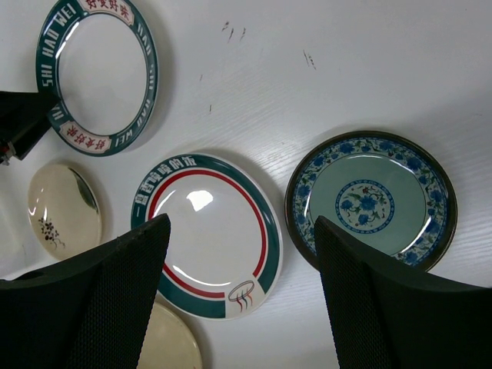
**Current distance from fingertips to the cream plate @ (x=64, y=209)? Round it.**
41 centimeters

**From this vantage point, how far off is the green-rimmed plate @ (x=221, y=270)? Round it.**
36 centimeters

**How much farther forward along the approach axis is the teal plate @ (x=371, y=181) than the fingertips? Round it.**
10 centimeters

